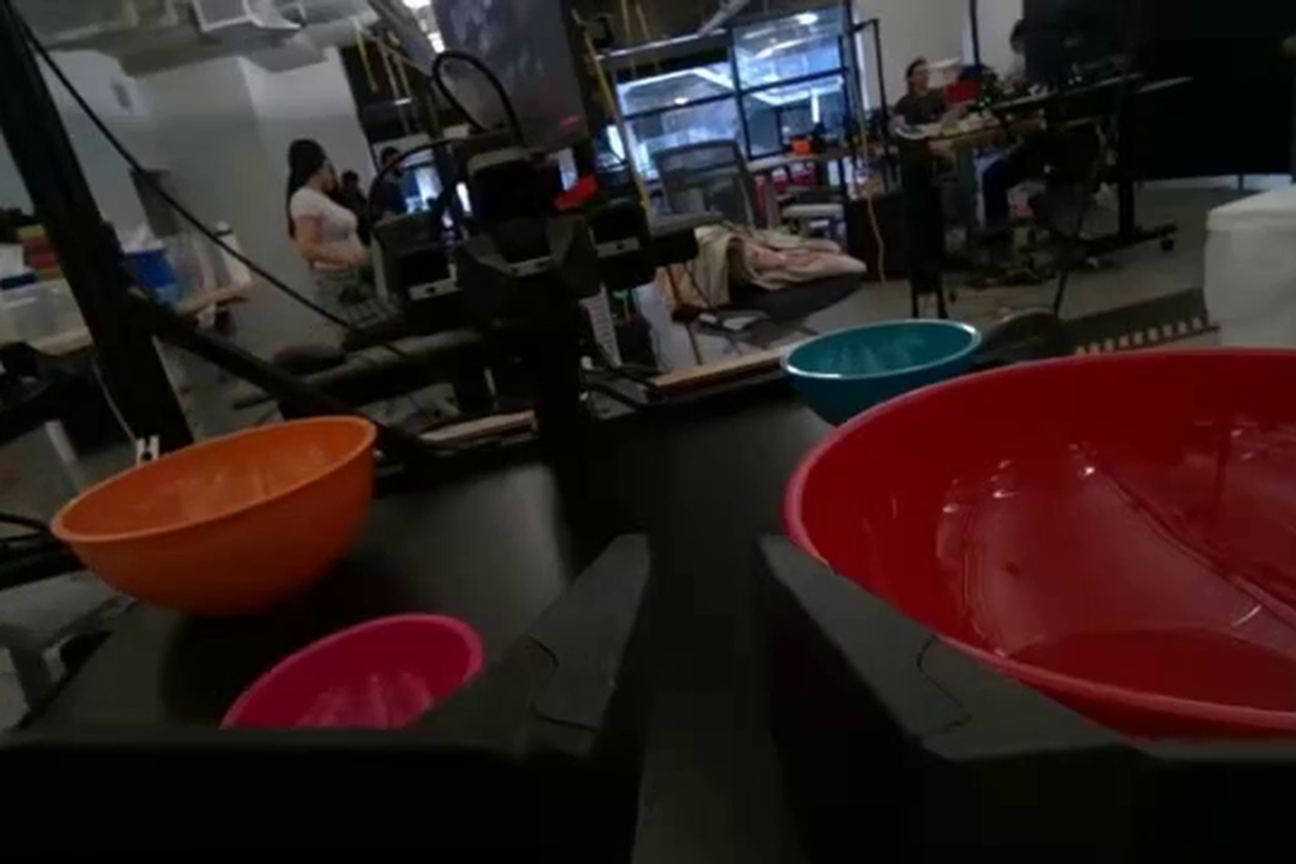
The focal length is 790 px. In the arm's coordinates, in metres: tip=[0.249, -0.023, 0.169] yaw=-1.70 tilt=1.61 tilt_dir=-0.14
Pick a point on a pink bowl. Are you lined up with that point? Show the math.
Pink bowl: at (380, 670)
Where the gripper would land, going straight down: below the picture
Gap right in the picture ≈ -0.160 m
Gap up in the picture ≈ 0.223 m
Picture right, in the arm's axes = (cos(yaw), sin(yaw)) = (cos(-1.70), sin(-1.70)) = (-0.129, -0.992)
Picture up, in the arm's axes = (-sin(yaw), cos(yaw)) = (0.992, -0.129)
Move = gap right × picture right + gap up × picture up = -0.160 × (-0.129, -0.992) + 0.223 × (0.992, -0.129) = (0.242, 0.130) m
Target = tip + move = (0.249, -0.023) + (0.242, 0.130) = (0.491, 0.107) m
Distance to move = √(0.242² + 0.130²) = 0.275 m
Lined up (within 0.02 m)? 0.275 ≥ 0.02, so no
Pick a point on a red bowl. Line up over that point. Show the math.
Red bowl: at (1110, 512)
Where the gripper would land, going straight down: below the picture
Gap right in the picture ≈ 0.172 m
Gap up in the picture ≈ 0.199 m
Picture right, in the arm's axes = (cos(yaw), sin(yaw)) = (cos(-1.70), sin(-1.70)) = (-0.129, -0.992)
Picture up, in the arm's axes = (-sin(yaw), cos(yaw)) = (0.992, -0.129)
Move = gap right × picture right + gap up × picture up = 0.172 × (-0.129, -0.992) + 0.199 × (0.992, -0.129) = (0.175, -0.196) m
Target = tip + move = (0.249, -0.023) + (0.175, -0.196) = (0.424, -0.219) m
Distance to move = √(0.175² + (-0.196)²) = 0.263 m
Lined up before the move (within 0.02 m)? 0.263 ≥ 0.02, so no
